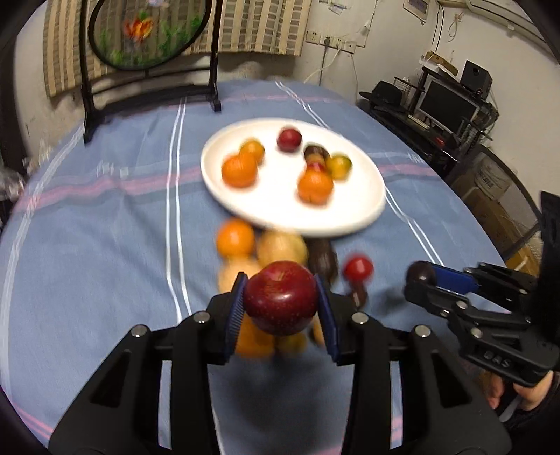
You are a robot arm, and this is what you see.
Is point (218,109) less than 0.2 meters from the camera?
no

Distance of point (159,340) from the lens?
It's 6.9 centimeters away.

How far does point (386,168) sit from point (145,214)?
Looks like 39.2 centimeters.

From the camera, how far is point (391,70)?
That's 108.9 centimeters.

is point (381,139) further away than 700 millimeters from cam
no

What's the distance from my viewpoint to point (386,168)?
35.4 centimeters.

